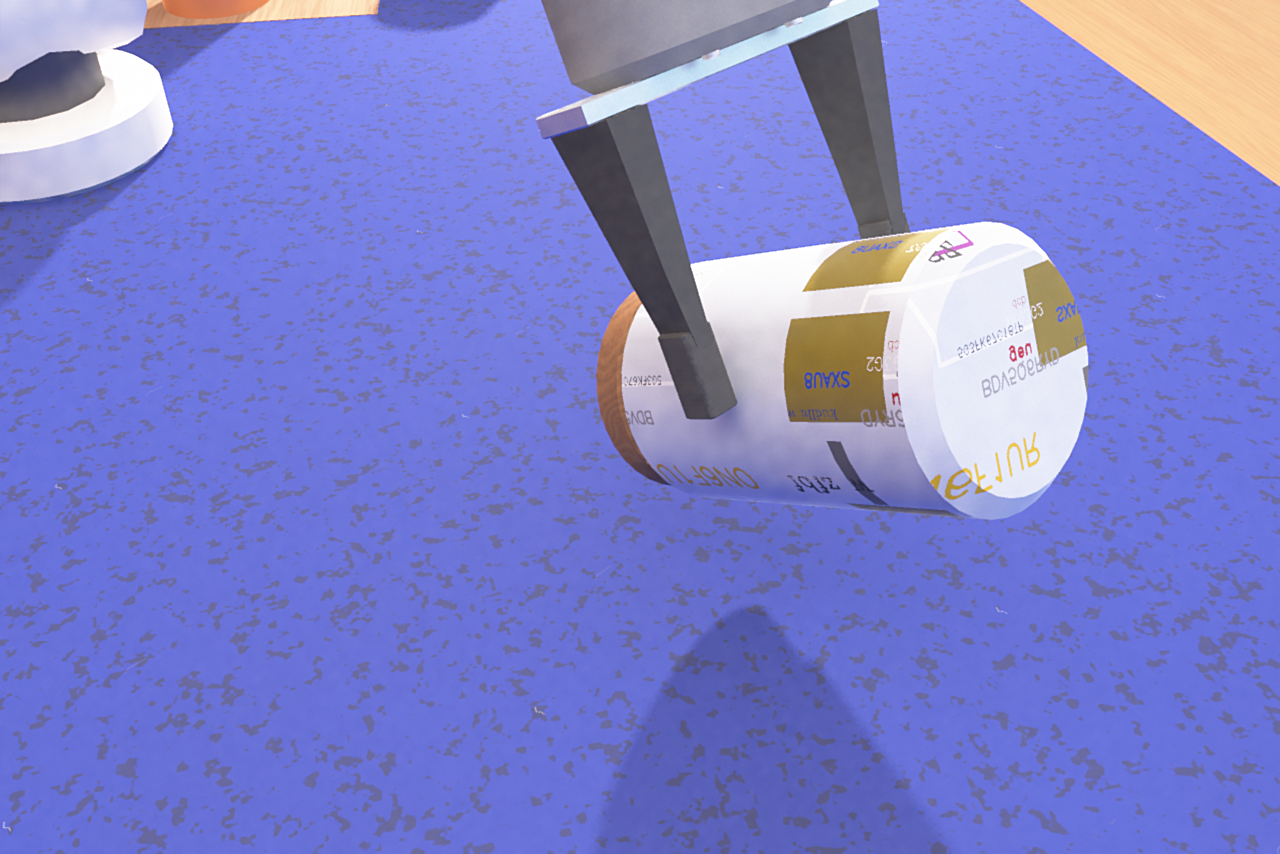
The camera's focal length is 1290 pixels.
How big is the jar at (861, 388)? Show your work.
True span ≈ 15.1 cm
Edge pixels: (604, 425), (1087, 356)
Span in pixels = √((1087 - 604)² + (425 - 356)²) = 488 px
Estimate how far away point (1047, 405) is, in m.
0.348
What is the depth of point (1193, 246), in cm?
61.8
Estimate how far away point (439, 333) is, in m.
0.576
